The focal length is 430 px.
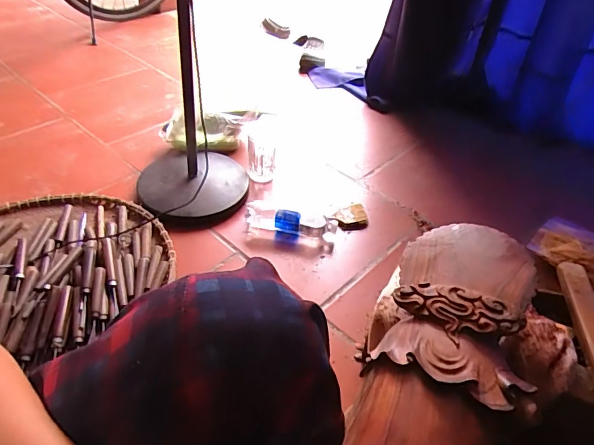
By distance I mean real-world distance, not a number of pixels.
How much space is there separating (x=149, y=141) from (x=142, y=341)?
1066 mm

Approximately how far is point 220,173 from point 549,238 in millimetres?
771

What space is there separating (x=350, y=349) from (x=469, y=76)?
140.1 centimetres

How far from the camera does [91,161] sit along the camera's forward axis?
1.180 meters

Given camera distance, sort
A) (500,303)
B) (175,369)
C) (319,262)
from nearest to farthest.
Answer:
1. (175,369)
2. (500,303)
3. (319,262)

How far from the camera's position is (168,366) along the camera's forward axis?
25.1 centimetres

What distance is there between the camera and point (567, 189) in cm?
170.7

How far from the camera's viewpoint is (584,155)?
5.407ft

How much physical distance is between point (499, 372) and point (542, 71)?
1.420m

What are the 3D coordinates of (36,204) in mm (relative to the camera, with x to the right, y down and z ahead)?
(-616, -42, 991)

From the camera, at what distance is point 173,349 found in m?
0.253

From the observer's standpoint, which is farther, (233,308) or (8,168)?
(8,168)

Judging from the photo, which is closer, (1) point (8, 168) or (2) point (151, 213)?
(2) point (151, 213)

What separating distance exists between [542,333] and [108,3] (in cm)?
231.1

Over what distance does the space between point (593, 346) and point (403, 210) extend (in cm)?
52.3

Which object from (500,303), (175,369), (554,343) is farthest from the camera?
(554,343)

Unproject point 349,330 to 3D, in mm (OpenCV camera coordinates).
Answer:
(97, 203, 802)

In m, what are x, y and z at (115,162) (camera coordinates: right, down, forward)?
(-0.507, -0.168, 1.177)

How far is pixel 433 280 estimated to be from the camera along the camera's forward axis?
598mm

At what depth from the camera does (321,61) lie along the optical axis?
1705 mm

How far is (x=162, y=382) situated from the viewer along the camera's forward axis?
24.9 cm

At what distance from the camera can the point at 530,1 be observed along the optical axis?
55.86 inches

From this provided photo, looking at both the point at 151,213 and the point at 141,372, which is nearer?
the point at 141,372
